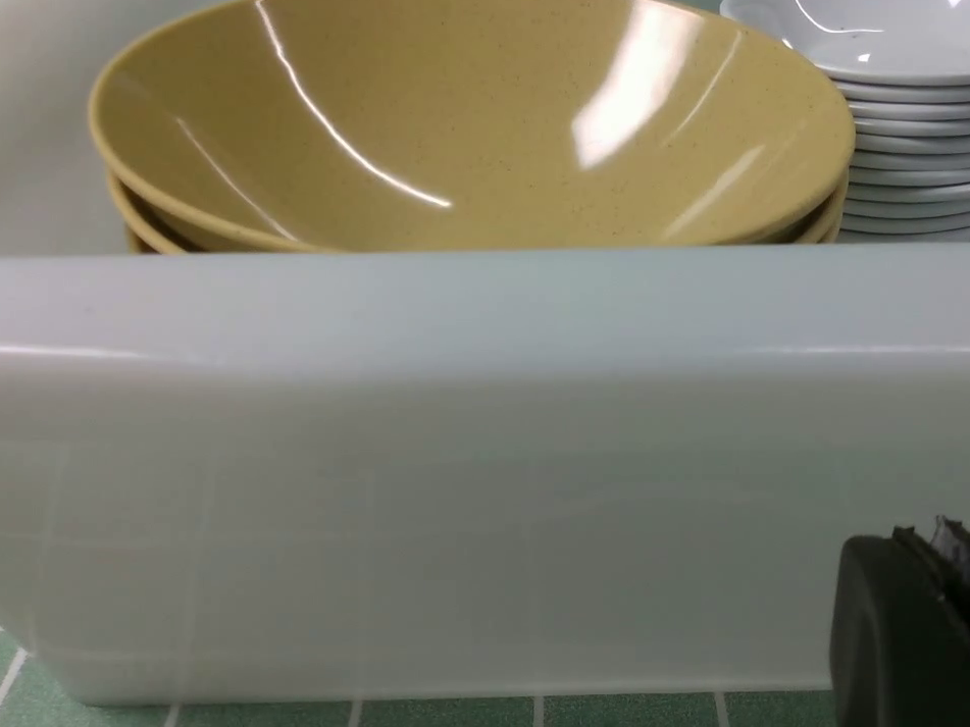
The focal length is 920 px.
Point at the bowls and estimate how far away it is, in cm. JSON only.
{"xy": [468, 126], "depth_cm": 36.6}
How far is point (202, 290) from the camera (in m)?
0.153
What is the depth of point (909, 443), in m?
0.156
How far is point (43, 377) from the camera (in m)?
0.146
